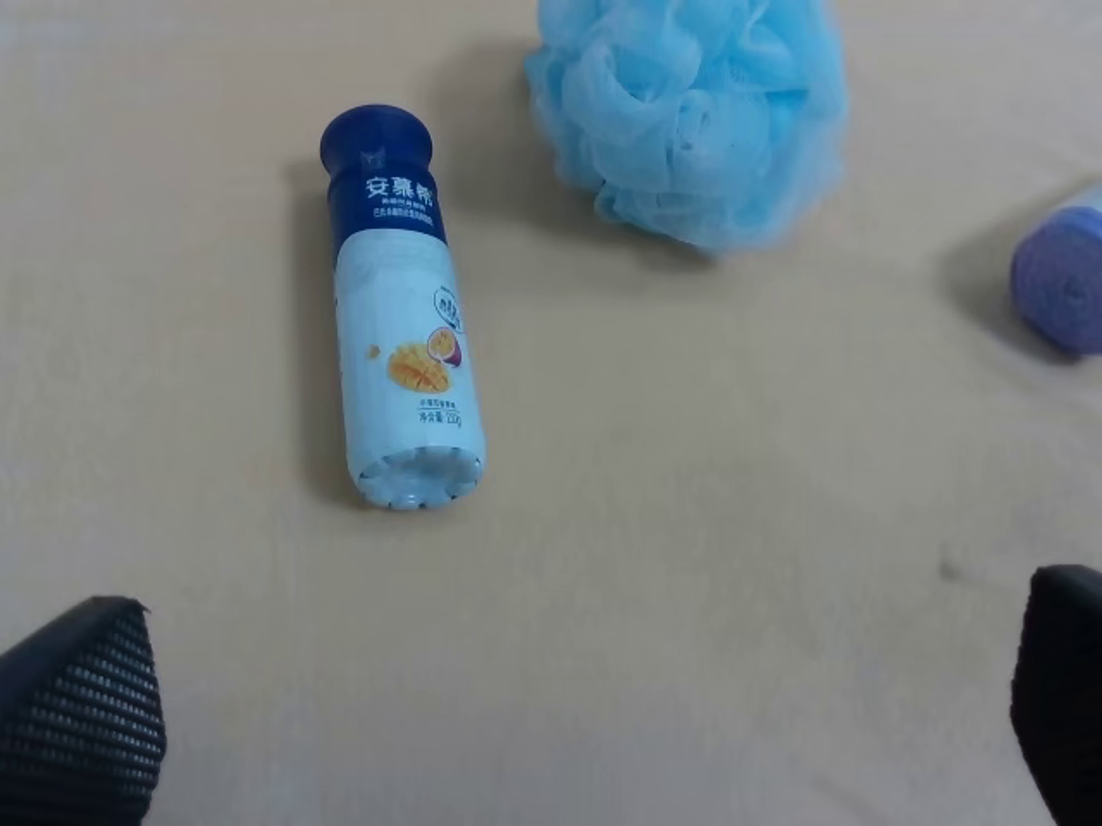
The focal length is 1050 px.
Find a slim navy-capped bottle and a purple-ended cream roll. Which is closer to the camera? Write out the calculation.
Slim navy-capped bottle: at (405, 317), depth ≈ 38.7 cm
Purple-ended cream roll: at (1066, 284), depth ≈ 43.1 cm
Compare the depths: 38.7 < 43.1
Closer to the camera: slim navy-capped bottle
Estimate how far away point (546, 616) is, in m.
0.378
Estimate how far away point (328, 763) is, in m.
0.346
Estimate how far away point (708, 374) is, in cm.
44.0
